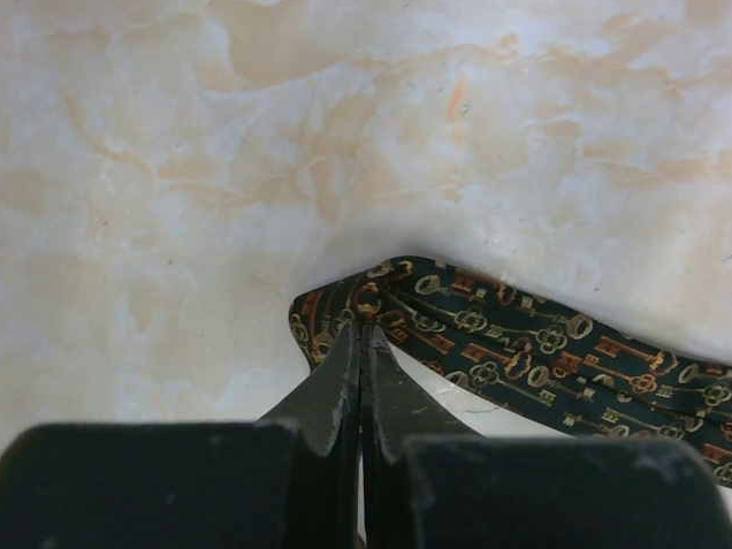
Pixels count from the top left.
From the viewpoint of this photo, the spot at pixel (x=91, y=259) is seventeen centimetres away.
The spot at pixel (x=77, y=175) has a depth from the camera of sixteen centimetres.
The distance of the spot at pixel (x=77, y=175) from the spot at pixel (x=91, y=259) is about three centimetres.
Relative to the camera, the spot at pixel (x=182, y=105) sits at a depth of sixteen centimetres.
Along the camera's viewing axis, the spot at pixel (x=212, y=94) is sixteen centimetres out.
The spot at pixel (x=204, y=135) lies at roughly sixteen centimetres from the camera.
